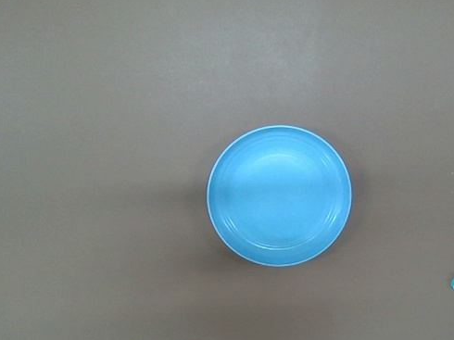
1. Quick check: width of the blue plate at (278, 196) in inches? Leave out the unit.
7.8
